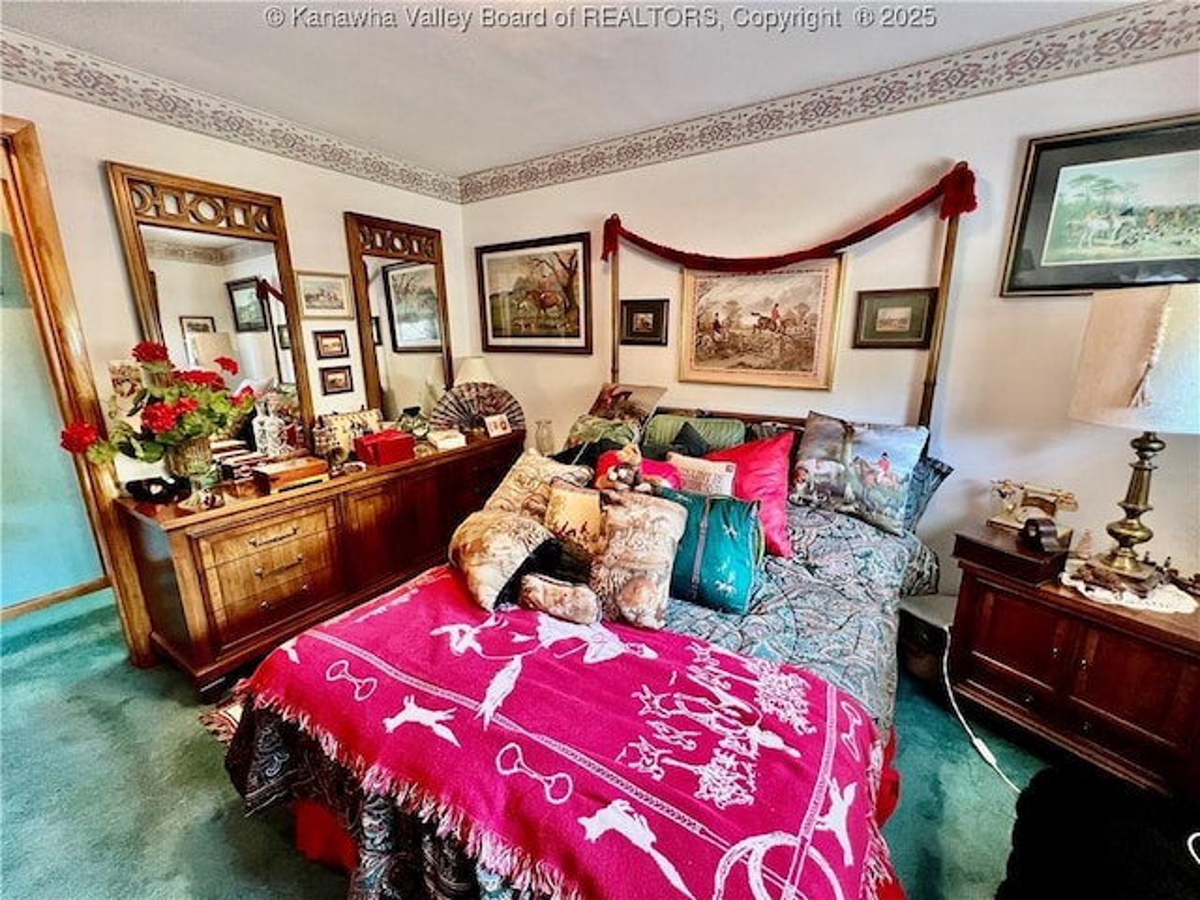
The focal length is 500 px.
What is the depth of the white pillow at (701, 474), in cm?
202.9
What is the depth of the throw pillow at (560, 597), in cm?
149.9
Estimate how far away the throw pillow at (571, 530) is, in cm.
176.4
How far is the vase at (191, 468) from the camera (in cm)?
205.1
